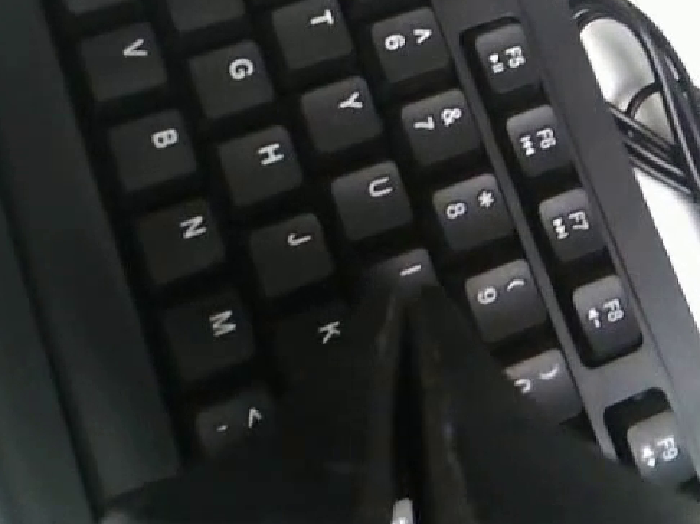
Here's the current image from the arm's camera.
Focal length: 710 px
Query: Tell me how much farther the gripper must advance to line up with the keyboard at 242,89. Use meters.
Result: Around 0.043 meters to go.
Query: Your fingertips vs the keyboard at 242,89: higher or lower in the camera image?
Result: In the camera image, the fingertips appear lower than the keyboard at 242,89.
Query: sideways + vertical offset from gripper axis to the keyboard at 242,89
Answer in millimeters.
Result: Move 33 millimeters to the left and 39 millimeters up.
